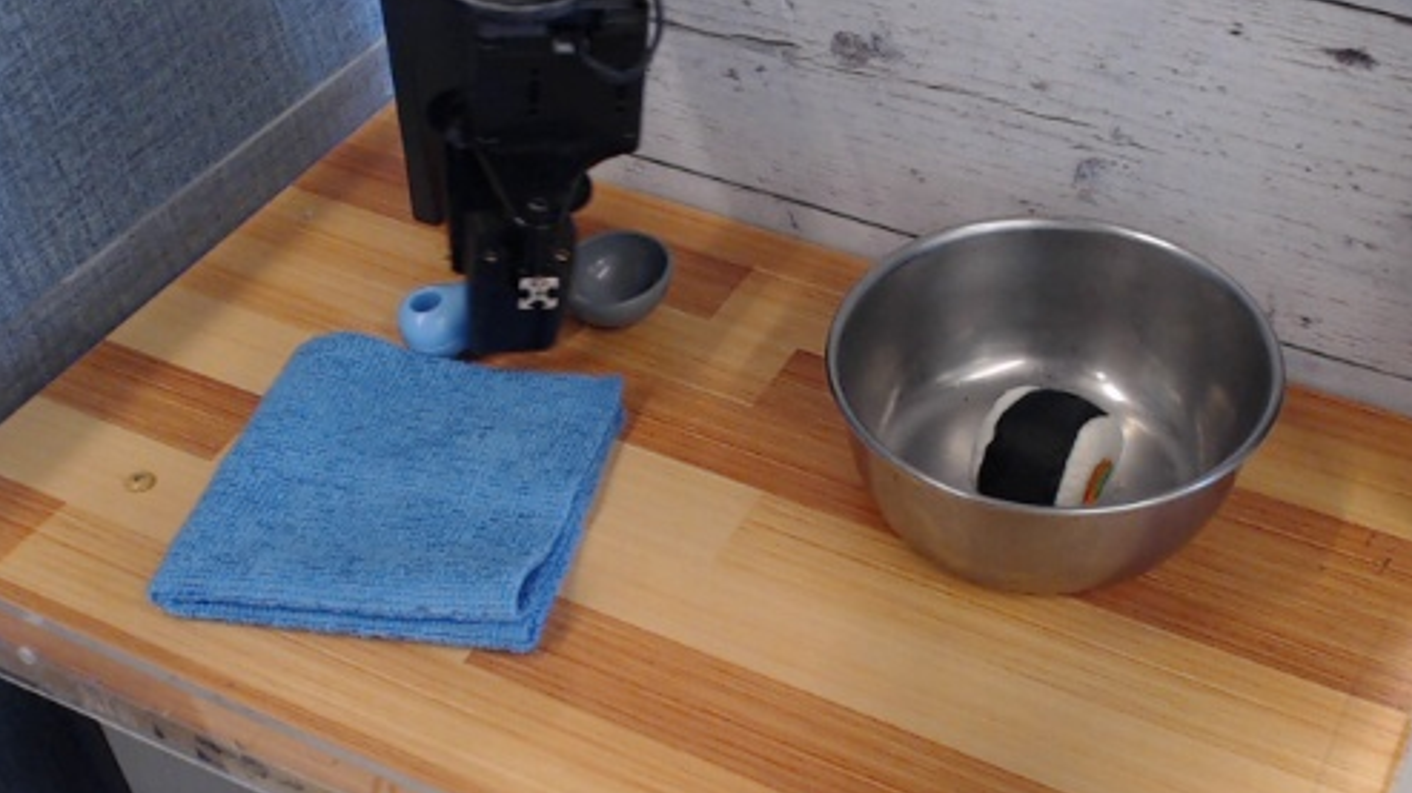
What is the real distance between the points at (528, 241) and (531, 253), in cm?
0.3
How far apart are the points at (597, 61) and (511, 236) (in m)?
0.052
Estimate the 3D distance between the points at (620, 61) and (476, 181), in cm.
8.0
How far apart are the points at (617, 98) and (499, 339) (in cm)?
8.0
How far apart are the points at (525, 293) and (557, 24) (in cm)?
7.1
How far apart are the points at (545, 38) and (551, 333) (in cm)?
8.8
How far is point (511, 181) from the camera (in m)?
0.466
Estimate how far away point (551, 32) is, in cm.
45.9
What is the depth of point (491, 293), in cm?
48.6
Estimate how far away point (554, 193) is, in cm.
46.6
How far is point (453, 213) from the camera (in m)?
0.534
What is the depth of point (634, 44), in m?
0.469
